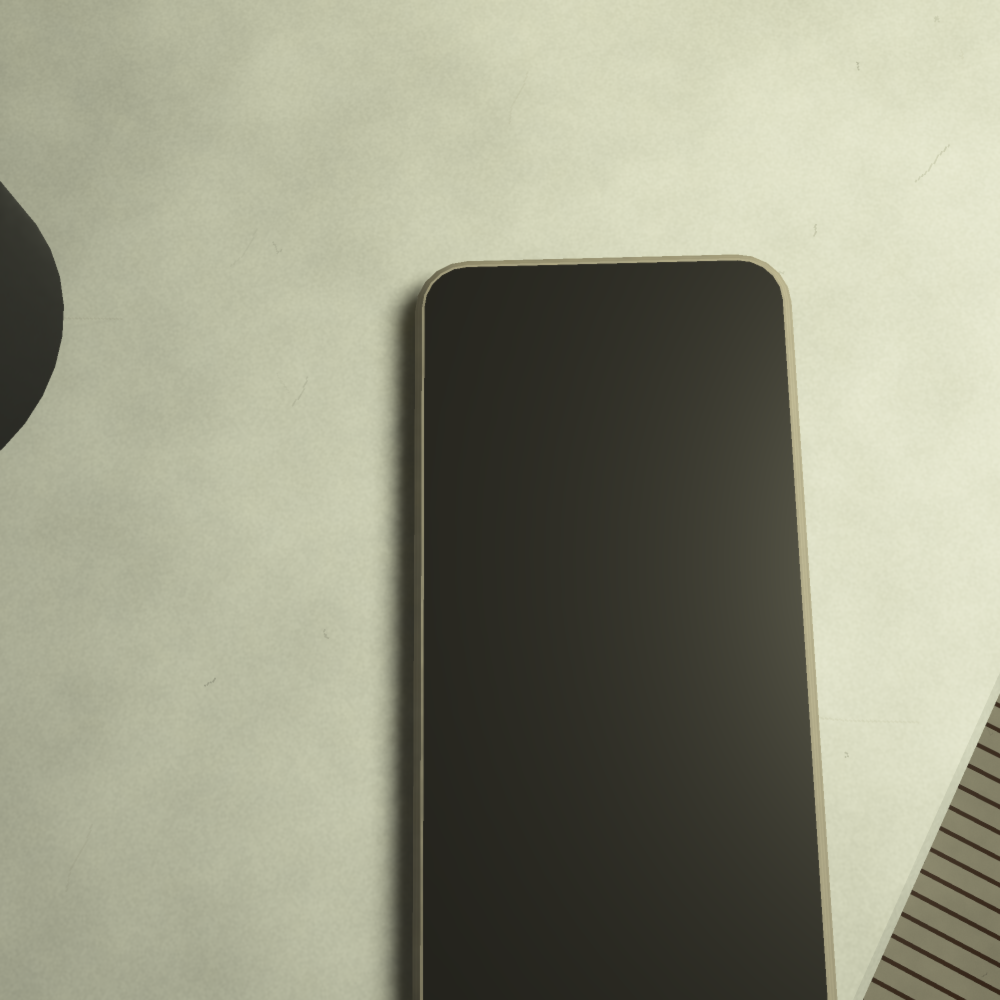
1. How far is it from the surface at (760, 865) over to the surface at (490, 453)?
9.0 centimetres
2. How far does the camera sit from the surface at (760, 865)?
24.8 centimetres
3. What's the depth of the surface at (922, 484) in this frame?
27.2 centimetres
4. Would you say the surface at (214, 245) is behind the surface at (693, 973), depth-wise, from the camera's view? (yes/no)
yes
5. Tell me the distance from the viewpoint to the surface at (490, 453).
26.9 centimetres
